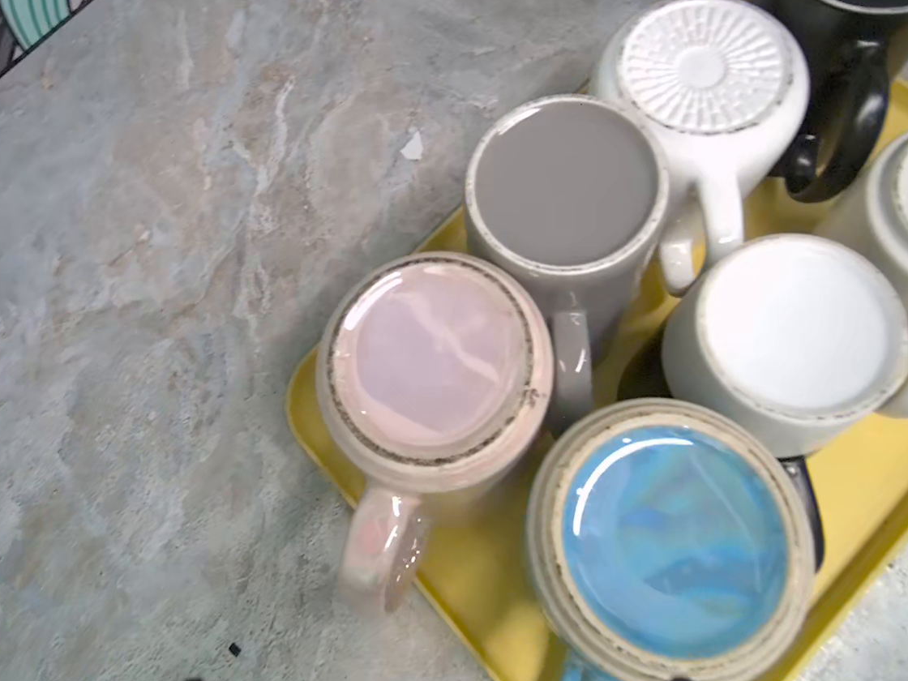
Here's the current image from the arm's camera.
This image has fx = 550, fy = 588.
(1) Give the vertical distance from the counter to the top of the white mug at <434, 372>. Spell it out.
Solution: five inches
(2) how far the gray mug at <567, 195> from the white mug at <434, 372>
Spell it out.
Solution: three inches
